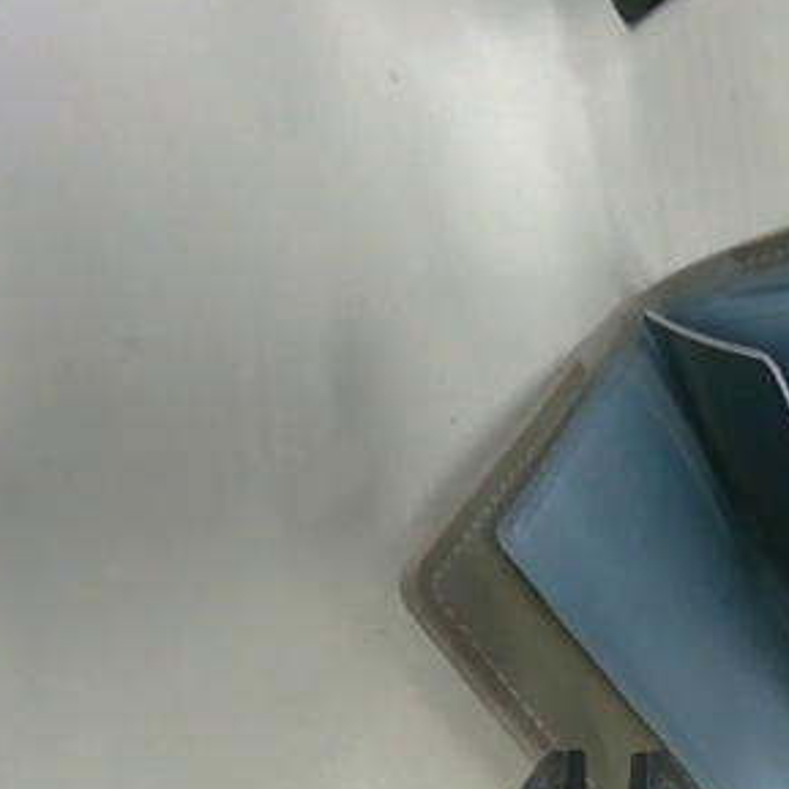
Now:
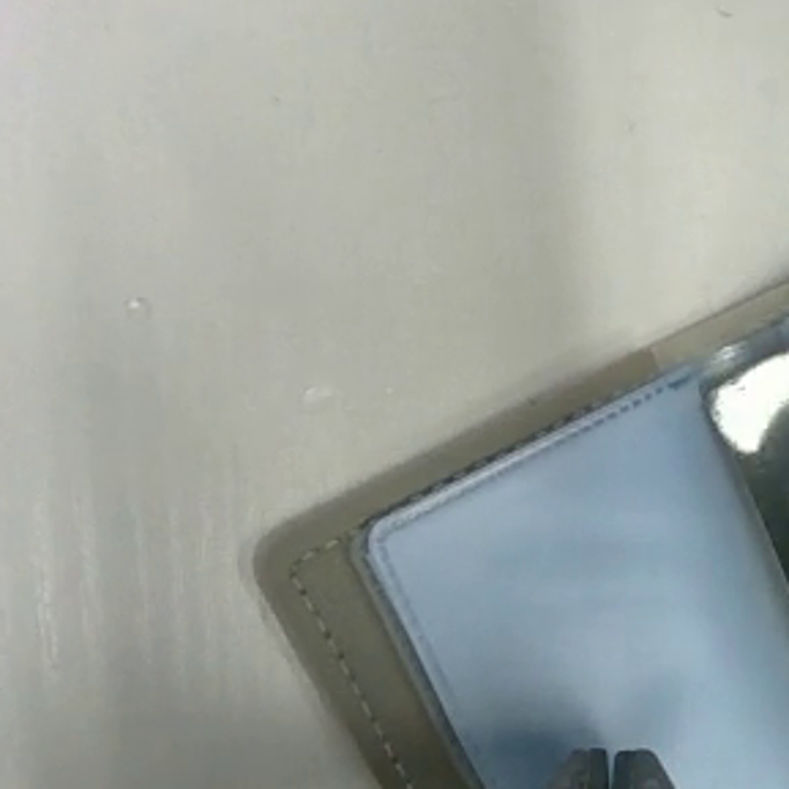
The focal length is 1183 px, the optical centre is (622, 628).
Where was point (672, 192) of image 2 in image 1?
[555, 246]
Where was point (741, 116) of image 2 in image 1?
[605, 184]
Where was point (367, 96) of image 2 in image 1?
[307, 175]
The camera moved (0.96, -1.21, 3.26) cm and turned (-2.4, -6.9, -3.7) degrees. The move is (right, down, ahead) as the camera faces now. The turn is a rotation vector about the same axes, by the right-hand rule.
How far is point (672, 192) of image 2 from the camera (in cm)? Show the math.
Match in image 1: (555, 246)
Lens distortion: small
Without the rotation = (555, 246) rotated by (2.4, 6.9, 3.7) degrees = (724, 191)
Shift in x = 724 - 672 = 52 px
Pixels from centre = 724 - 622 = 102 px
Depth = (focal length · move right - pixels from centre · move ahead) / shift = (1183 · 0.96 - 102 · 3.26) / 52 = (1135.68 - 332.52) / 52 = 803.16 / 52 = 15.4 cm
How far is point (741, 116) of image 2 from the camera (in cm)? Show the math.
Match in image 1: (605, 184)
Lens distortion: small
Without the rotation = (605, 184) rotated by (2.4, 6.9, 3.7) degrees = (780, 128)
Shift in x = 780 - 741 = 39 px
Pixels from centre = 780 - 622 = 158 px
Depth = (focal length · move right - pixels from centre · move ahead) / shift = (1183 · 0.96 - 158 · 3.26) / 39 = (1135.68 - 515.08) / 39 = 620.6 / 39 = 15.9 cm
